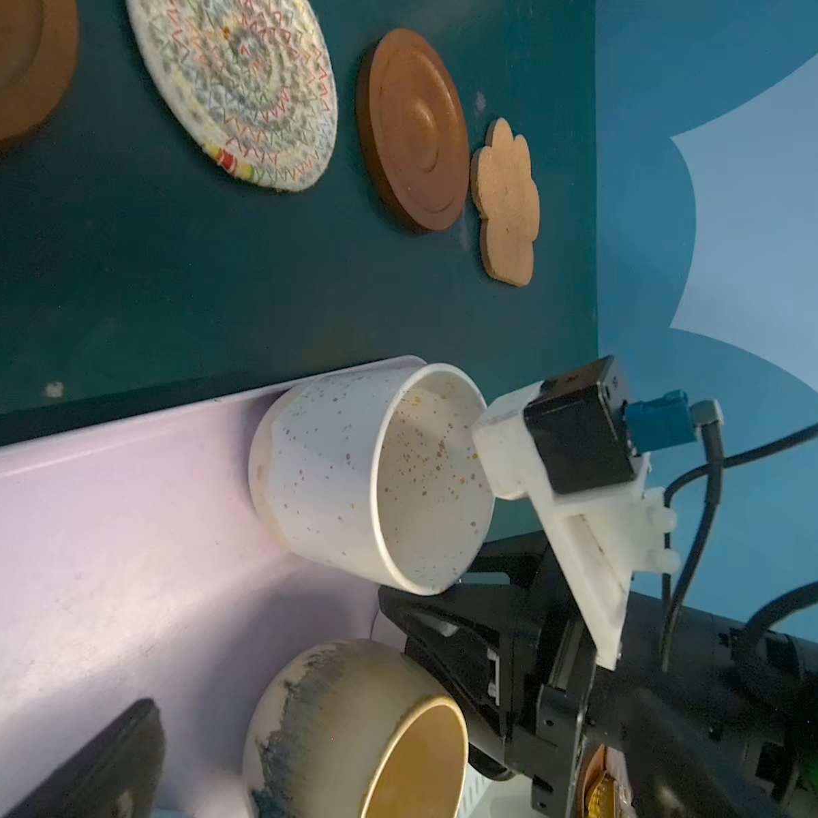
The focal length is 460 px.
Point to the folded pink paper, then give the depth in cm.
There isn't a folded pink paper in this view.
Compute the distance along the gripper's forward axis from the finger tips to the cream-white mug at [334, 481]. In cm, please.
About 9.3 centimetres.
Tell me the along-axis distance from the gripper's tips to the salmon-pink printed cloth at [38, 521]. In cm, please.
I can't see the salmon-pink printed cloth here.
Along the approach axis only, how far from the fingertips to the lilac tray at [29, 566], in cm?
About 6.9 centimetres.
